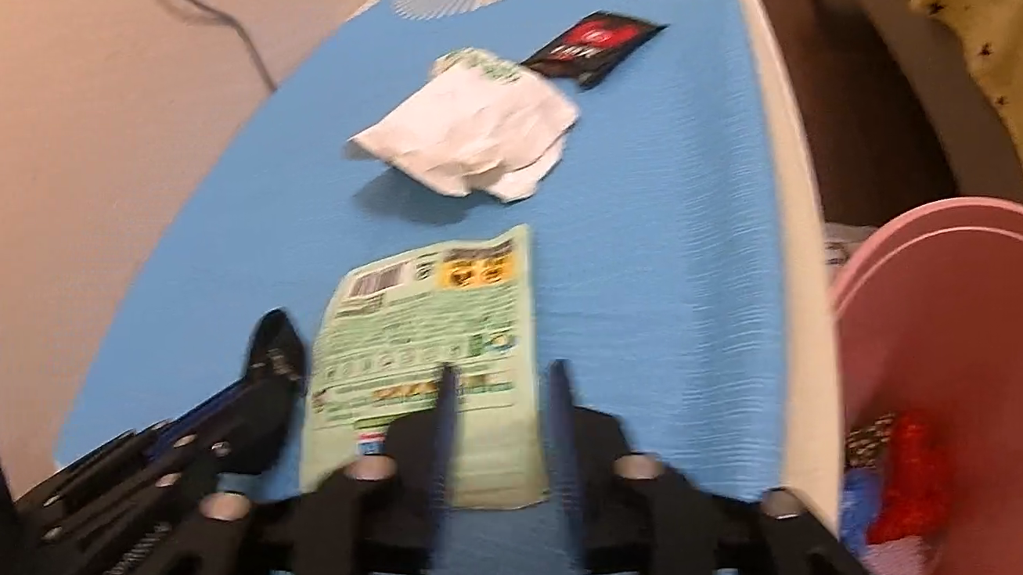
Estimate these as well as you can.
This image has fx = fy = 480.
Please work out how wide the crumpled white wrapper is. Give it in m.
~0.079 m
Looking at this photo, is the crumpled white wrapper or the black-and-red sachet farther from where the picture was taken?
the black-and-red sachet
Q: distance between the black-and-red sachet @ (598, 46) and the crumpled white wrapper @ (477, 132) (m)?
~0.117 m
